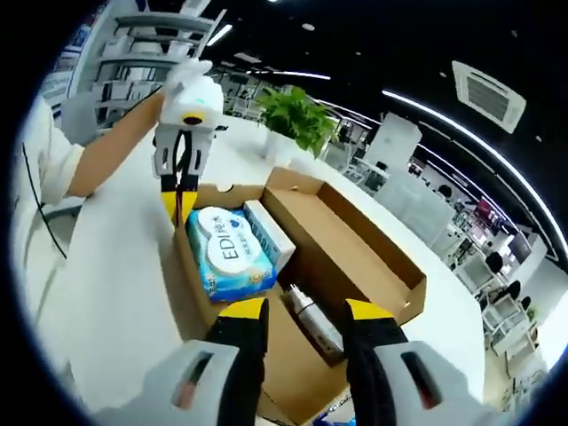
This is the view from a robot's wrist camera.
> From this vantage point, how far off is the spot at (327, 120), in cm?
65.0 cm.
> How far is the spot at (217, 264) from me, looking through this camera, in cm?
18.2 cm.
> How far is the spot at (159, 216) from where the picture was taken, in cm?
26.0 cm.
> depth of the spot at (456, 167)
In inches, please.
133.6 in.
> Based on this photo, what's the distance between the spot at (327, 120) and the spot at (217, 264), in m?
0.660 m.
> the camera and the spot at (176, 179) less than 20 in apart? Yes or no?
Yes.
